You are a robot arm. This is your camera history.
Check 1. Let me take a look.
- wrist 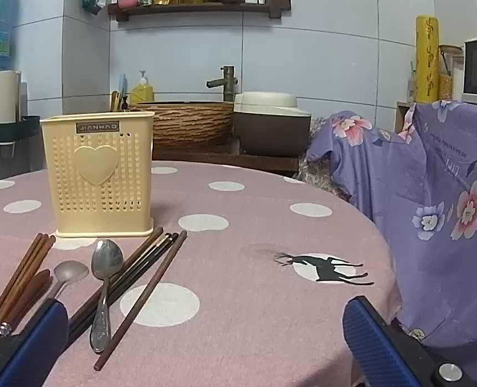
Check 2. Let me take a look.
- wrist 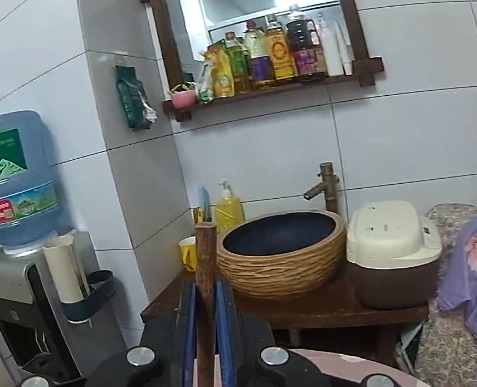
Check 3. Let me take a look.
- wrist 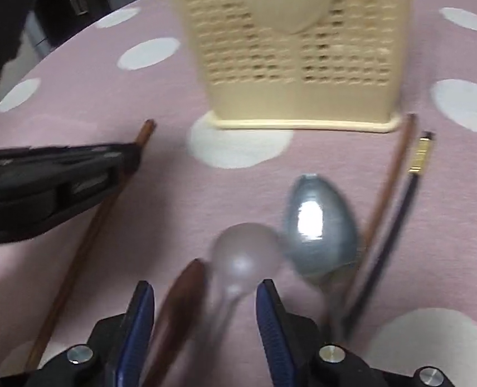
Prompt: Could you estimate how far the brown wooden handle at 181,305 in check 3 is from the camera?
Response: Maybe 14.9cm.

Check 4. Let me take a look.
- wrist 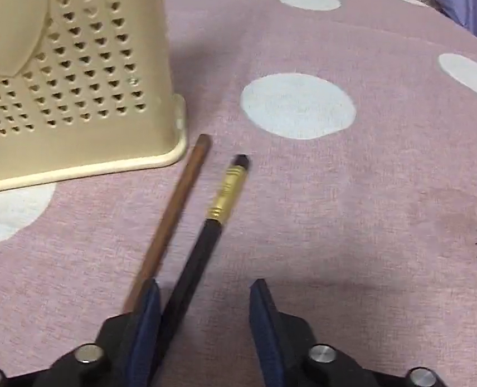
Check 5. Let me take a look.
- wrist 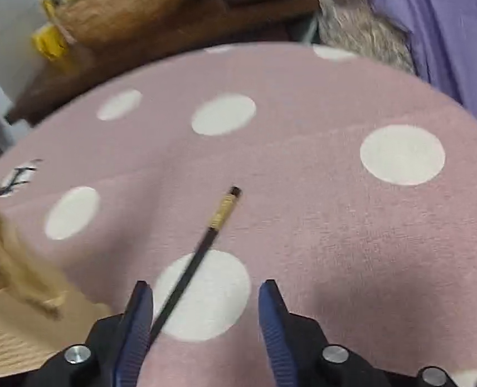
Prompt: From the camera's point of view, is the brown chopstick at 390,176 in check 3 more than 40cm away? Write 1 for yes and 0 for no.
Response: 0

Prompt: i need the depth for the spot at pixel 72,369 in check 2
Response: The camera is 83.6cm from the spot at pixel 72,369 in check 2.

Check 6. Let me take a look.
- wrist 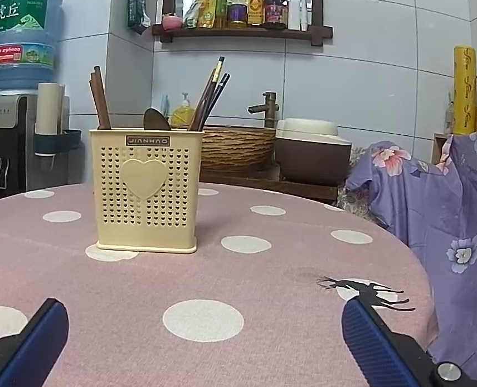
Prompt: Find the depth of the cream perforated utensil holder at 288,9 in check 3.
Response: The camera is 15.8cm from the cream perforated utensil holder at 288,9 in check 3.

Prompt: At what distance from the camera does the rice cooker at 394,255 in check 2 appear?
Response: Maybe 66.5cm.

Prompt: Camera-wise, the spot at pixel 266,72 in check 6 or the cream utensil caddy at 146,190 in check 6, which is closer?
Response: The cream utensil caddy at 146,190 in check 6 is the nearer one.

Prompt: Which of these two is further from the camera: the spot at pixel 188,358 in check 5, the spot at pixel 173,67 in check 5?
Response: The spot at pixel 173,67 in check 5 is more distant.

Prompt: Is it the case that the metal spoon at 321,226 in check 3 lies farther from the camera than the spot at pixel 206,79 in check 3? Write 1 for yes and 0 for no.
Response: 0

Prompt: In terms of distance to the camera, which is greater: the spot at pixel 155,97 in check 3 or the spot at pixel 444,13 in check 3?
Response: Probably the spot at pixel 444,13 in check 3.

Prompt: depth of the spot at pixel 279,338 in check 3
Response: 9.0cm, roughly.

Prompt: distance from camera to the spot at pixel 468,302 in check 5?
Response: It's roughly 16.3cm from the lens.

